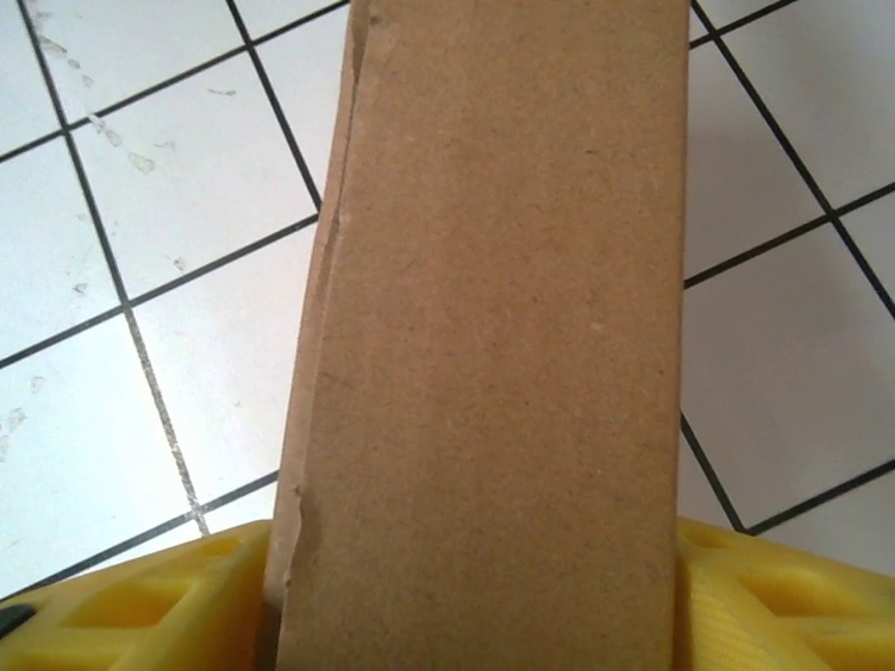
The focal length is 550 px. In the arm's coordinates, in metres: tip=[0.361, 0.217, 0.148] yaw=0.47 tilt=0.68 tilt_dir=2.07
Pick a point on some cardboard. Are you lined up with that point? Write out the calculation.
Cardboard: at (480, 455)
Spot straight below the gripper: (459, 545)
Gap right in the image ≈ 0.003 m
Gap up in the image ≈ 0.014 m
Image right, in the arm's axes = (cos(yaw), sin(yaw)) = (cos(0.47), sin(0.47)) = (0.892, 0.453)
Image up, in the arm's axes = (-sin(yaw), cos(yaw)) = (-0.453, 0.892)
Move = gap right × image right + gap up × image up = 0.003 × (0.892, 0.453) + 0.014 × (-0.453, 0.892) = (-0.004, 0.014) m
Goal = tip + move = (0.361, 0.217) + (-0.004, 0.014) = (0.357, 0.231) m
Distance to move = √((-0.004)² + 0.014²) = 0.015 m
Lined up (within 0.02 m)? 0.015 < 0.02, so yes
